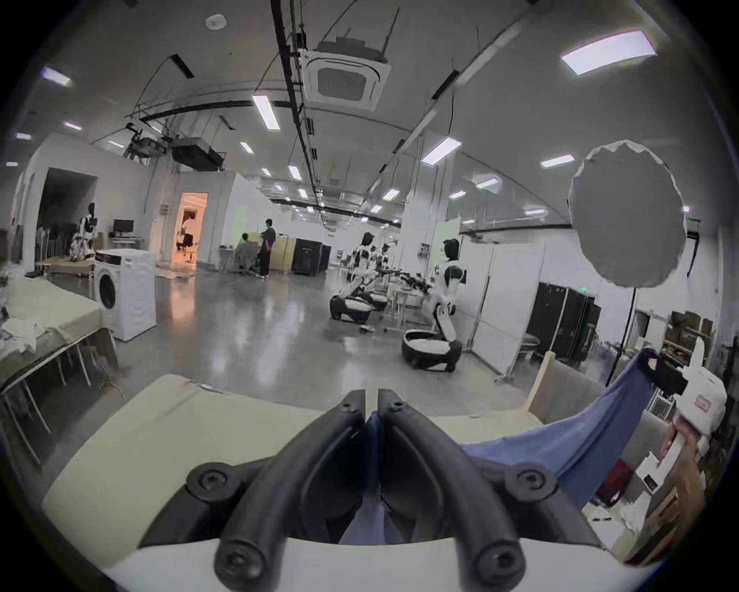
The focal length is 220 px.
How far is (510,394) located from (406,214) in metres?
5.047

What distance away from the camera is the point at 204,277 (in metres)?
4.456

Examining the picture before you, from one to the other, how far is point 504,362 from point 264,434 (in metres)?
2.859

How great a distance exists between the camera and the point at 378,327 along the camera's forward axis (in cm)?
374.0

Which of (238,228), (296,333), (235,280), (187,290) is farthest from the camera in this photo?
(238,228)

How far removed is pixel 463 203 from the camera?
23.821 feet

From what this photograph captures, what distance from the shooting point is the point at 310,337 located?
2.787m

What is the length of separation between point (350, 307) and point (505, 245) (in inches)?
102.69

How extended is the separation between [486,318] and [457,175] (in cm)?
536.8

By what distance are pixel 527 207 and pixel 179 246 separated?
40.089 feet

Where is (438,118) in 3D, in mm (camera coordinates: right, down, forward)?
(1763, -4542, 4181)

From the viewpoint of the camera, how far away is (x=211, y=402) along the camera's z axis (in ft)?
2.139

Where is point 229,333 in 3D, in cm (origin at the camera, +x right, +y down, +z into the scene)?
(-171.6, 44.8, 229.9)

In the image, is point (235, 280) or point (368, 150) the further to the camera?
point (368, 150)

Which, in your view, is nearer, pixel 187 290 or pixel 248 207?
pixel 187 290

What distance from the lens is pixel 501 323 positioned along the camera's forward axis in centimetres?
267.1

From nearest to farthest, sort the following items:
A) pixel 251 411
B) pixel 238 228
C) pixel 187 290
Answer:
pixel 251 411 < pixel 187 290 < pixel 238 228

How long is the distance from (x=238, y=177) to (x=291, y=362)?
6048 mm

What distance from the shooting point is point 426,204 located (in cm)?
552.6

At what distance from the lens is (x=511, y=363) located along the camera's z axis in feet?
7.657

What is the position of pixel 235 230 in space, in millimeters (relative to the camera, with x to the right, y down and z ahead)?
(-4140, -2039, 5737)

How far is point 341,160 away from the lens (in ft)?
23.388

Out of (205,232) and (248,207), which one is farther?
(248,207)
